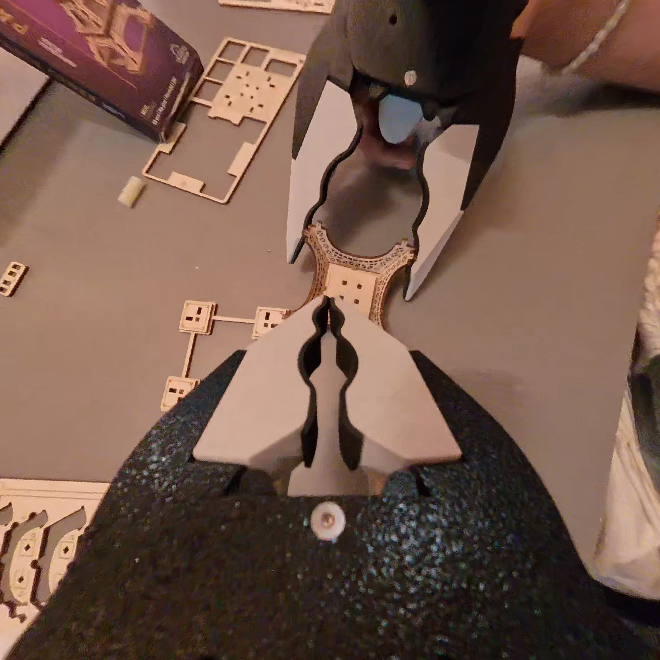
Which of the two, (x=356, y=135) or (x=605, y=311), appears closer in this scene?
(x=356, y=135)

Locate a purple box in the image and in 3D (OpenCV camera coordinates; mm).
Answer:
(94, 56), at (-185, -214, 217)

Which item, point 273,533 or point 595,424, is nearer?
point 273,533

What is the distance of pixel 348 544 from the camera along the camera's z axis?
0.155 feet

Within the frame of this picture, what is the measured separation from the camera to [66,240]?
0.246 metres

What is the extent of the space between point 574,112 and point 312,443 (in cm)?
32.1

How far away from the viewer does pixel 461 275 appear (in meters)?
0.205

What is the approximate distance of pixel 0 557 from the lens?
194 millimetres

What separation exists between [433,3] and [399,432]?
177mm

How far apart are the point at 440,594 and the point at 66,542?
266 mm

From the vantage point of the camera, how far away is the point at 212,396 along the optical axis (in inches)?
3.13

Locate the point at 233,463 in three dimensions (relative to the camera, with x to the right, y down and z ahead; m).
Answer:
(-0.022, 0.030, 0.063)

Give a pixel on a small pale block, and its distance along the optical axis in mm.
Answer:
[131,190], 241 mm

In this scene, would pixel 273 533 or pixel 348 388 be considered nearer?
pixel 273 533

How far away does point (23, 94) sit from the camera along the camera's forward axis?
0.933 ft

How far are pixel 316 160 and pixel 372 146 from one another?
0.063 m

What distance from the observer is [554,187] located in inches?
8.33

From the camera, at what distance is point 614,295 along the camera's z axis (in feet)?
0.627

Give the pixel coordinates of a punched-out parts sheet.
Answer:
(227, 114)

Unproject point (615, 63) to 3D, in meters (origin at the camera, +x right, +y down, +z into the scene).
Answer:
(0.195, -0.182, 0.191)
